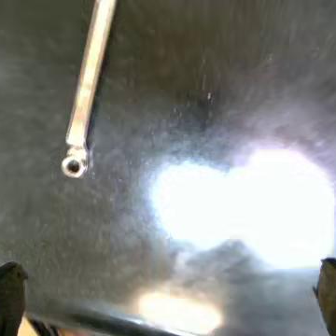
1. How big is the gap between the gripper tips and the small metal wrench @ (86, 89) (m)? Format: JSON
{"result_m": 0.185}
